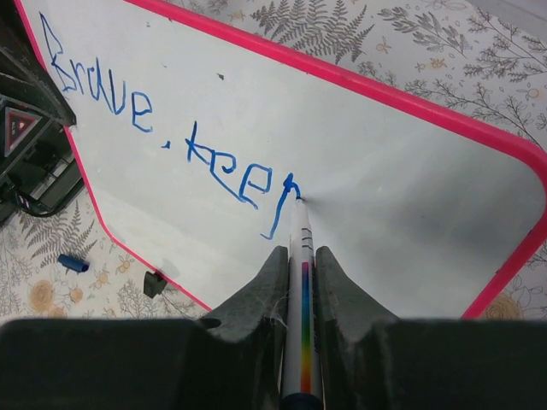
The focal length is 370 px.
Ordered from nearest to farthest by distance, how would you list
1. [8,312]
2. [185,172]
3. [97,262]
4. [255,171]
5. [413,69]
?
[255,171] < [185,172] < [413,69] < [97,262] < [8,312]

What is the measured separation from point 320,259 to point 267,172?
0.088 m

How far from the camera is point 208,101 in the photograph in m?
0.203

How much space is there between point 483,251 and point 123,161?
26.6 centimetres

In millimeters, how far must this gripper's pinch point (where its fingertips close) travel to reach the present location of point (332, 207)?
48

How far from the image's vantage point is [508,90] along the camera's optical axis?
1.107 feet

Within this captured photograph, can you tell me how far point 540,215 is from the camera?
0.125m

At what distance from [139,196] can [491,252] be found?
10.70 inches

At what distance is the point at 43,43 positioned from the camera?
0.279 metres

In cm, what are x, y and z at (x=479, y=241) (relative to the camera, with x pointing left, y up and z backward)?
(-8.5, -1.5, -14.6)

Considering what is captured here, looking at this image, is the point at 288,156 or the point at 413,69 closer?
the point at 288,156

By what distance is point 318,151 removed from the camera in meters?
0.174

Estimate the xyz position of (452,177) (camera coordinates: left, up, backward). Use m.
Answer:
(-0.070, 0.011, -0.138)

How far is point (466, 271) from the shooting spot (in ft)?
0.515

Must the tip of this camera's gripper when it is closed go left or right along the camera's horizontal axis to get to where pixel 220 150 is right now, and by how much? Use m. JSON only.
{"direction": "left", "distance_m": 0.042}

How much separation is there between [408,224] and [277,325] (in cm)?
10.1

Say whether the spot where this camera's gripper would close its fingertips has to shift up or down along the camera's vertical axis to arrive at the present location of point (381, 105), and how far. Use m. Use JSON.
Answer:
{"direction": "up", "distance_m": 0.059}

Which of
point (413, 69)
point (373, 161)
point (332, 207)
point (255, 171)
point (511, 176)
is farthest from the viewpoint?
point (413, 69)

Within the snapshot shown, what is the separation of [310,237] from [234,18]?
1.358 ft

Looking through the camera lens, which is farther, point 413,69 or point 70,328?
point 413,69

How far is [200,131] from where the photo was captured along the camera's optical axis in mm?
223

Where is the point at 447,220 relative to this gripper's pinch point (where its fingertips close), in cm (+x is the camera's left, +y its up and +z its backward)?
(-6.1, 1.3, -0.1)

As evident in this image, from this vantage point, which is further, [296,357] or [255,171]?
[255,171]

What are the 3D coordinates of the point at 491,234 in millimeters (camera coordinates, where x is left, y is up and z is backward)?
(-87, -12, -141)

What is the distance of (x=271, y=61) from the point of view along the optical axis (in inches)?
6.43

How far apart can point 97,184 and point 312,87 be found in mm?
282

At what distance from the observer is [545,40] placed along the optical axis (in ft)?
1.101
